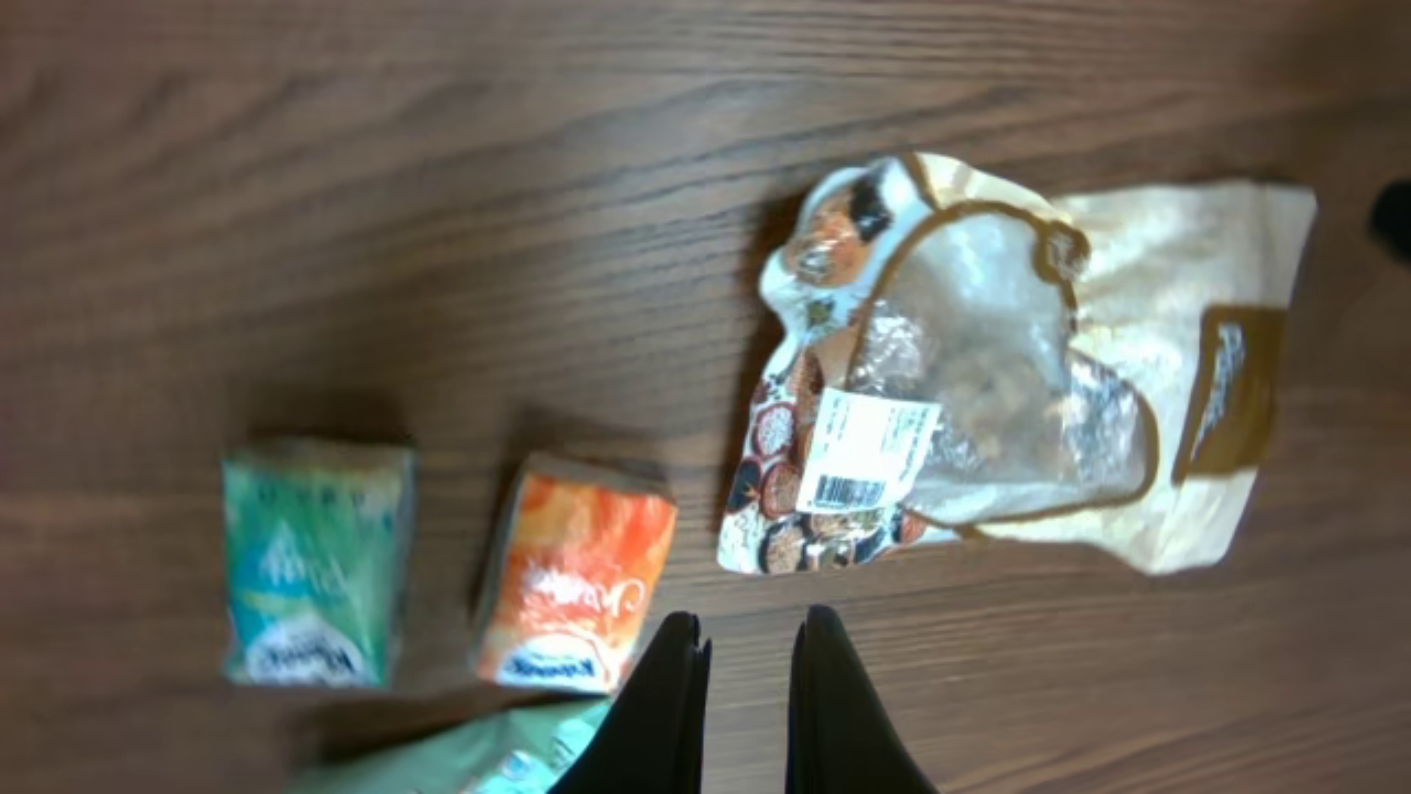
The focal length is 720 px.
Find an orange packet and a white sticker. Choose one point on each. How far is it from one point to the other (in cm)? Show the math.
Orange packet: at (589, 517), depth ≈ 22.7 cm
White sticker: at (874, 431), depth ≈ 23.9 cm
Difference across the image ≈ 9.6 cm
Depth difference = 23.9 - 22.7 = 1.2 cm
Total distance = √(difference across the image² + depth difference²) = √(9.6² + 1.2²) = 9.7 cm
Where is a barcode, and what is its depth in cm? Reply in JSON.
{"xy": [845, 492], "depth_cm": 24.5}
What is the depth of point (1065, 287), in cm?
24.9
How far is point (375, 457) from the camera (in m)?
0.225
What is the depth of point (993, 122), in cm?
25.4
